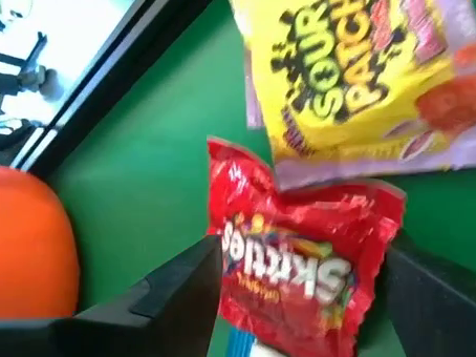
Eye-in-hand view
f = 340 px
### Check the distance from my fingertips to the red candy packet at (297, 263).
around 0.7 cm

